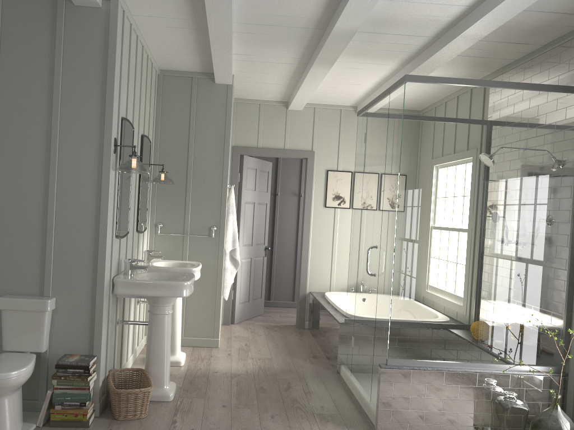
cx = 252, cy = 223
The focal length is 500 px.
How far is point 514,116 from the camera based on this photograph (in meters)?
3.26

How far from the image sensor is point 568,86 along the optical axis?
3.25 meters

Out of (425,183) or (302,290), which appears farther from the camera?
(302,290)

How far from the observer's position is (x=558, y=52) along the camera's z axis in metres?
3.55

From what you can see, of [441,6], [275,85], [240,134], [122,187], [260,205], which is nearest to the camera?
[441,6]

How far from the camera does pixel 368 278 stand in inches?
150

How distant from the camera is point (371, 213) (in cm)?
383

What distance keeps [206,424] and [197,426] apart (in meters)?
0.06

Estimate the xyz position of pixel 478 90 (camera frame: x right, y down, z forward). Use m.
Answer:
(1.48, -0.87, 3.24)

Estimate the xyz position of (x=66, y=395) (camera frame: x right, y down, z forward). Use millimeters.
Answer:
(-1157, 1076, 3081)

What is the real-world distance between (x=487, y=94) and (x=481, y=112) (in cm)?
12

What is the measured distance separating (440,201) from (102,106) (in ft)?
7.54

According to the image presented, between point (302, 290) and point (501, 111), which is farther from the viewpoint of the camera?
point (302, 290)

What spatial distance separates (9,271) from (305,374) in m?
2.57

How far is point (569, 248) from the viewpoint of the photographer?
329cm

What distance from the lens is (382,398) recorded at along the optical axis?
3222 millimetres

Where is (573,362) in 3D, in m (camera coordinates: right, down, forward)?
(2.08, 0.91, 3.21)

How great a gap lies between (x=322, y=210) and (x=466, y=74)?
7.46ft

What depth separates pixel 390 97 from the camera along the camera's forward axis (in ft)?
11.5

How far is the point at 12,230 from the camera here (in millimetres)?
3230

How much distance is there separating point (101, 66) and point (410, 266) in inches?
94.5

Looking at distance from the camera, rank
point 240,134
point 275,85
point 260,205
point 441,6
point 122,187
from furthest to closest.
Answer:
point 260,205 → point 240,134 → point 275,85 → point 122,187 → point 441,6

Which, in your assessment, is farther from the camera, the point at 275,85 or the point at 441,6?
the point at 275,85
